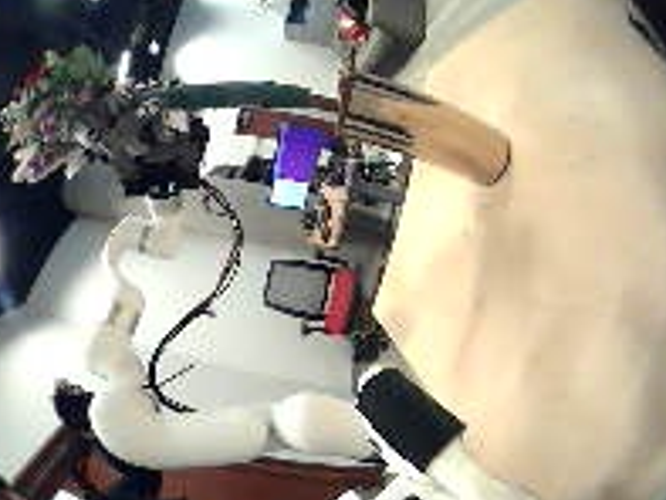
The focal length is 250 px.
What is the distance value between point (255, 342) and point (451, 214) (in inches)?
76.83

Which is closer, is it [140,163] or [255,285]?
[140,163]

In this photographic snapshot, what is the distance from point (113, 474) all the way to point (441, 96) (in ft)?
7.32

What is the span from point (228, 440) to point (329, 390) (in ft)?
6.60

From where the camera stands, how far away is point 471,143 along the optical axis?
1.223 feet

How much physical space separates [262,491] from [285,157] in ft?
7.92

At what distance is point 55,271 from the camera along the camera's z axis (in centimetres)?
155.4

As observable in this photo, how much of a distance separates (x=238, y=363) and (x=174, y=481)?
1045mm

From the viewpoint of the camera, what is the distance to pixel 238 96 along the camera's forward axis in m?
0.31

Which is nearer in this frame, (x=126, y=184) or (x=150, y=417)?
(x=150, y=417)

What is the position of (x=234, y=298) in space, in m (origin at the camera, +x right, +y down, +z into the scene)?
(-0.884, 0.443, 2.191)

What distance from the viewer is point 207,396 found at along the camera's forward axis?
5.243 ft

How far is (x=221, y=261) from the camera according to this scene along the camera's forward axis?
2317mm

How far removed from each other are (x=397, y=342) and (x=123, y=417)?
0.60 m

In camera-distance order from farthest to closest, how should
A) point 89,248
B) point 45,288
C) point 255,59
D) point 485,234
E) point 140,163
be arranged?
point 255,59
point 89,248
point 45,288
point 485,234
point 140,163

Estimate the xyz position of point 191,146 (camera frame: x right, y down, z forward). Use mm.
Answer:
(-217, -174, 358)

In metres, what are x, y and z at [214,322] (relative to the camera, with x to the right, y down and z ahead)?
(-0.998, 0.619, 1.972)

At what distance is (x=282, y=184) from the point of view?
217.2cm

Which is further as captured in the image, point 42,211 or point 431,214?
point 42,211

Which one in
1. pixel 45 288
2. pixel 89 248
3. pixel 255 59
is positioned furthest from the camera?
pixel 255 59

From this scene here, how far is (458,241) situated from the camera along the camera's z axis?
0.50 meters

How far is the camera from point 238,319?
2.09m

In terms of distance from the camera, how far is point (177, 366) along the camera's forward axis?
1.62m
